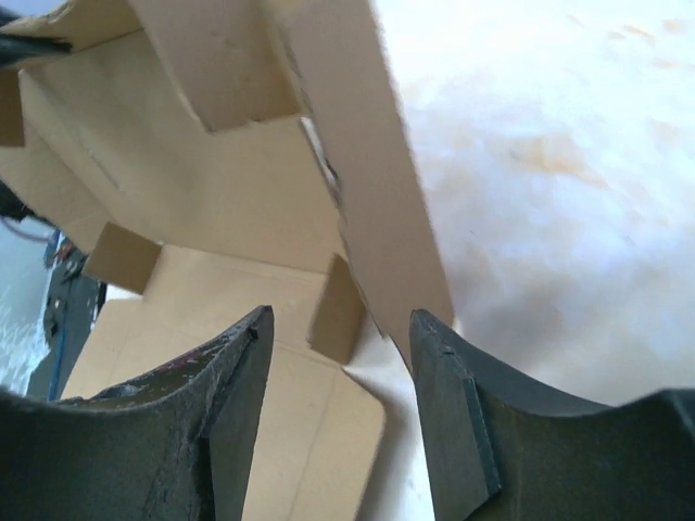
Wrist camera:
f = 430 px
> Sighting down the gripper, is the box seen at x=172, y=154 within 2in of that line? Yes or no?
no
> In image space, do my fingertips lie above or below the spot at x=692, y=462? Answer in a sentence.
The fingertips appear above the spot at x=692, y=462 in the picture.
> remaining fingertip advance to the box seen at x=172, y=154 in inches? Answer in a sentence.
Measured along the approach axis, the fingertips are short of the box seen at x=172, y=154 by 7.0in.
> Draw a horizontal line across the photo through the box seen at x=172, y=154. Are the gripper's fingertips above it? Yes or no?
No.
